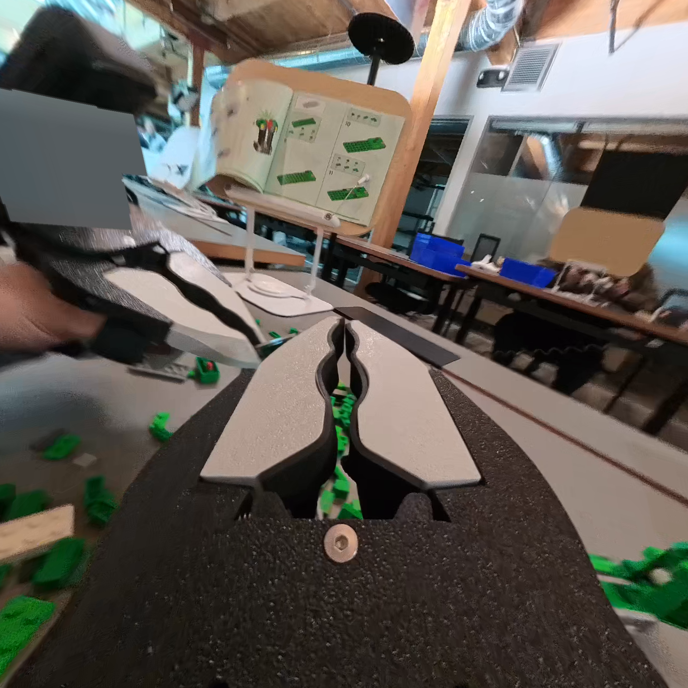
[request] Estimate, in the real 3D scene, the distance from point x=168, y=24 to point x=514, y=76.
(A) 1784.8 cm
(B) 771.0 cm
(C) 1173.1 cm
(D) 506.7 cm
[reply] D
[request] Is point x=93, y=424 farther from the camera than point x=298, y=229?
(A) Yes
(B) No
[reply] B
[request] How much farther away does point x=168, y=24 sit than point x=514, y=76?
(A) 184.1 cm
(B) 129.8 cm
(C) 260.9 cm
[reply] B
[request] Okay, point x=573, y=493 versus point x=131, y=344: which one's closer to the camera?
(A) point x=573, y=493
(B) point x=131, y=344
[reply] B
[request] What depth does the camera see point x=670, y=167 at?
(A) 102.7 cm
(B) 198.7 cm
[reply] A
